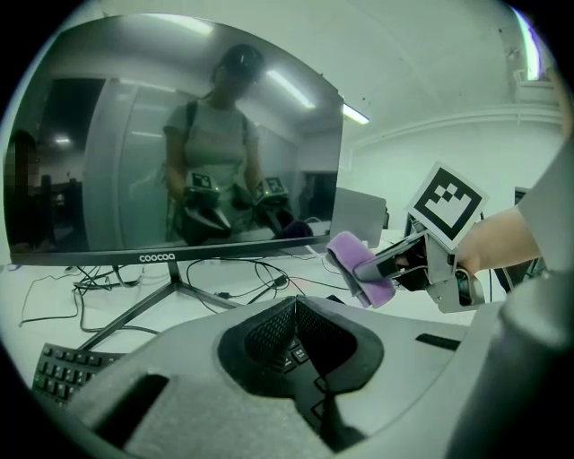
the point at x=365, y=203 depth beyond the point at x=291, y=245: 261 mm
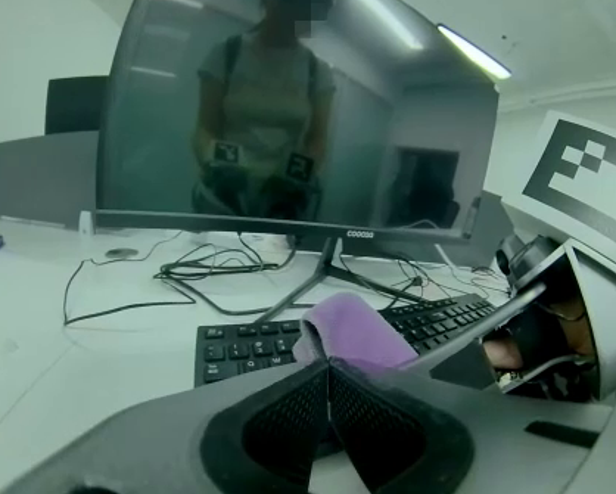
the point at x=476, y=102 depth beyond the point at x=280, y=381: 229 mm
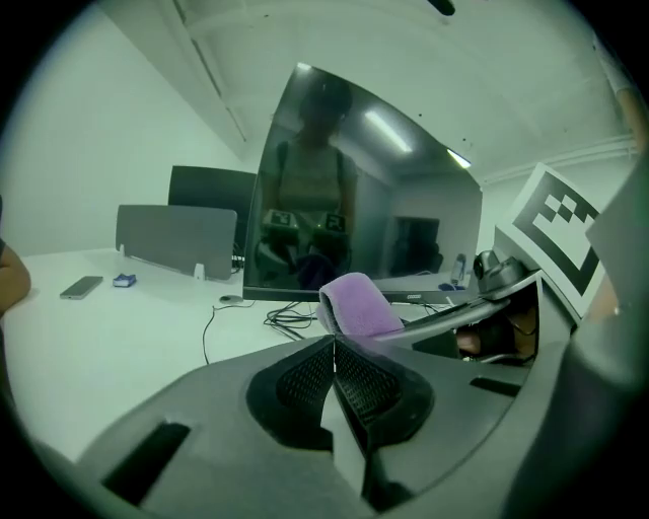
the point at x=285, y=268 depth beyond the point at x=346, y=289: 63 mm
